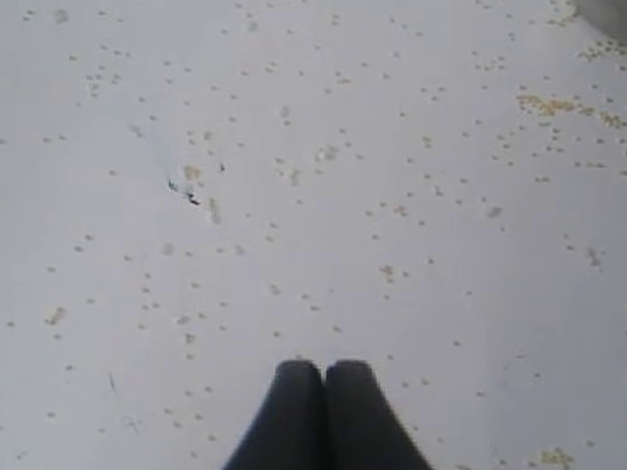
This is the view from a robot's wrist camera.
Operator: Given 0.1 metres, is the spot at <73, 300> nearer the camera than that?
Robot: No
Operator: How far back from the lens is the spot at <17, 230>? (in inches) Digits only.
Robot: 11.4
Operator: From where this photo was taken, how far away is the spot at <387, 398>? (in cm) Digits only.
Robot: 27.6
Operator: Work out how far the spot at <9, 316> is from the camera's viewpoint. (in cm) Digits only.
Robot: 28.1
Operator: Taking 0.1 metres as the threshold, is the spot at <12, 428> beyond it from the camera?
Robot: Yes
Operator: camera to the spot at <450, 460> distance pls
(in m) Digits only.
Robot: 0.271
